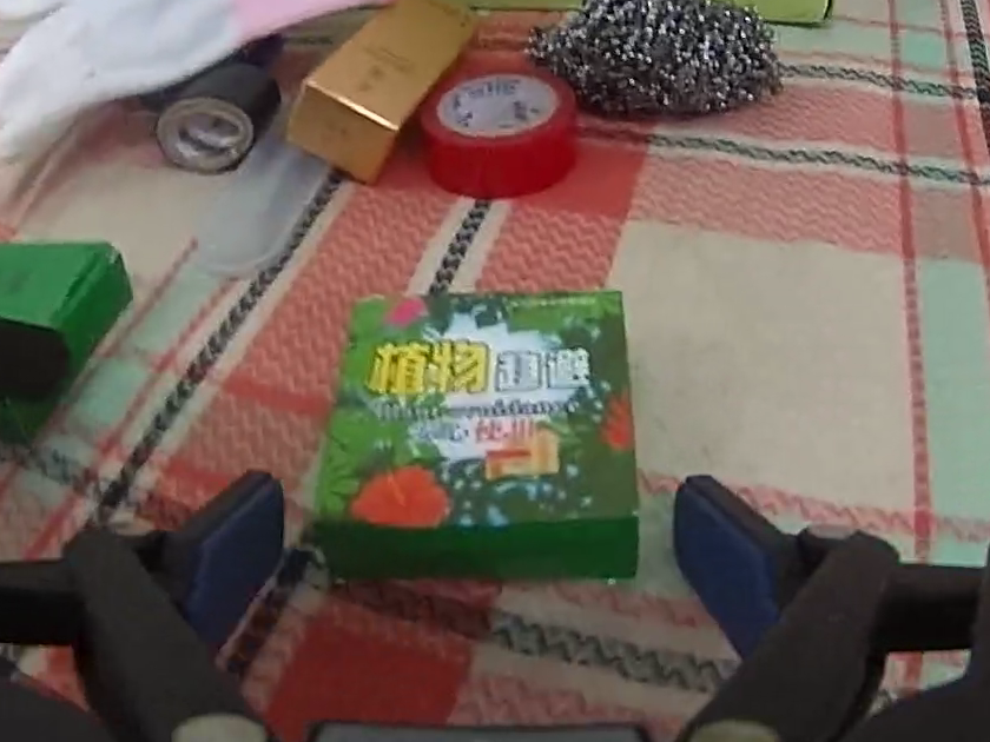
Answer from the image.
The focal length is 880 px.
Straight-line distance, the brown box seen at column 357, row 98 to the printed green box seen at column 482, row 428, in centimeters?

12.2 centimetres.

I need the width of the printed green box seen at column 482, row 428. Use centimeters.

6.0 centimetres.

Compare the depth of the brown box seen at column 357, row 98 and the printed green box seen at column 482, row 428; which is closer to the camera?

The printed green box.

How far away from the viewer does the red flower seen at column 403, row 497 sit, in centimeters?

15.7 centimetres.

